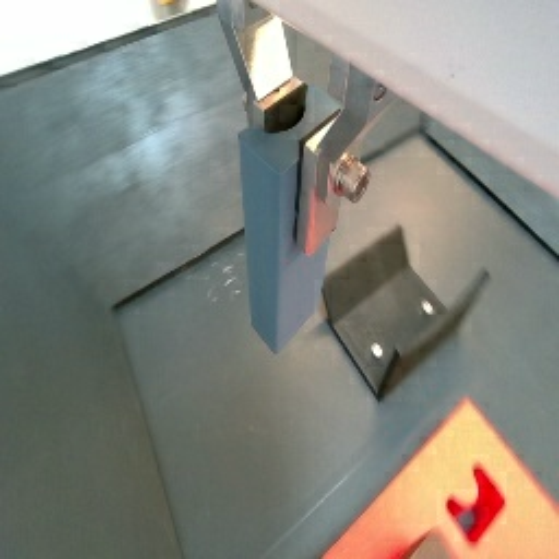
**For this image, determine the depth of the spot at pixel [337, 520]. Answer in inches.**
11.6 inches

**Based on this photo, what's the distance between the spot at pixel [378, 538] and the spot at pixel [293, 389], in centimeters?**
13.2 centimeters

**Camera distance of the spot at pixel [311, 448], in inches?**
12.7 inches

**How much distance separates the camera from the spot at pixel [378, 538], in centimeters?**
24.3 centimeters

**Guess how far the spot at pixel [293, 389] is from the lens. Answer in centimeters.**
35.0 centimeters

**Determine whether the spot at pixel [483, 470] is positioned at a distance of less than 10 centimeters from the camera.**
nope

